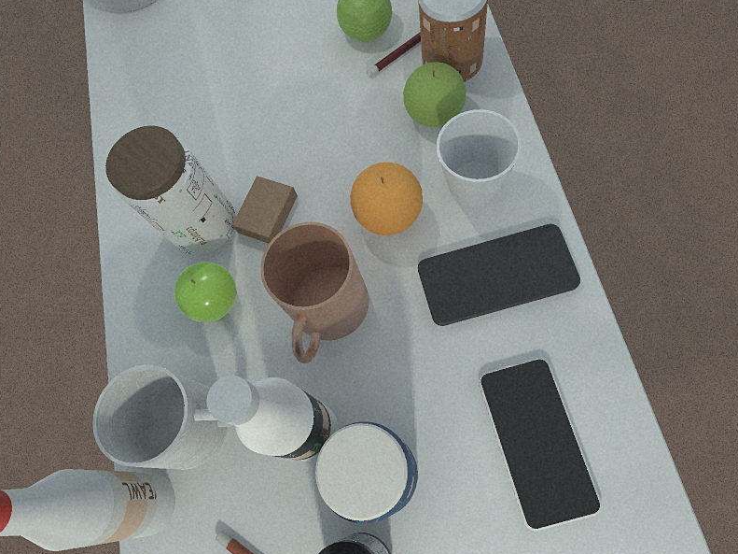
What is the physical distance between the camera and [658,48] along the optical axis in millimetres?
1473

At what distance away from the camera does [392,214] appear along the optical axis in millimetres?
592

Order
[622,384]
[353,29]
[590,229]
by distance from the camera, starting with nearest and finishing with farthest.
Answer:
[622,384] < [353,29] < [590,229]

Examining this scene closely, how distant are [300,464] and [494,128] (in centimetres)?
39.8

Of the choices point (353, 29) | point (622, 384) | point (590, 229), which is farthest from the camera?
point (590, 229)

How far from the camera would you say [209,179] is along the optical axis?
0.60m

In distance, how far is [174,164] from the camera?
0.54 m

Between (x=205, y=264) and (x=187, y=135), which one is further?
(x=187, y=135)

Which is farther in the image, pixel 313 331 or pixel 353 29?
pixel 353 29

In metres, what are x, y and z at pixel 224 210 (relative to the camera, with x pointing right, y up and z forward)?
(-0.160, 0.073, 0.640)

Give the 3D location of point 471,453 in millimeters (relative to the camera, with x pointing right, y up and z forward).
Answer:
(99, -171, 560)

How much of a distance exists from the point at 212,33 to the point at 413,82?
31.9 cm

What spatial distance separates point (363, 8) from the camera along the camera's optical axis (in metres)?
0.69

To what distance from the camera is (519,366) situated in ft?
1.88

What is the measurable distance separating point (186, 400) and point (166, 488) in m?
0.12

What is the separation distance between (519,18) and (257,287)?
126.9 cm

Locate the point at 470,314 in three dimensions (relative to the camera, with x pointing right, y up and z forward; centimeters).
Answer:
(10.5, -3.9, 59.8)

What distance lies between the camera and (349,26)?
705 mm

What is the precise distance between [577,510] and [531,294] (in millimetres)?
207

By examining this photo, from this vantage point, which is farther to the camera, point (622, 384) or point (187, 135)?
point (187, 135)

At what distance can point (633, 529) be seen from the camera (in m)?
0.52

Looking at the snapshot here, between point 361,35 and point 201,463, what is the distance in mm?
526

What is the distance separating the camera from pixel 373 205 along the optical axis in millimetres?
591
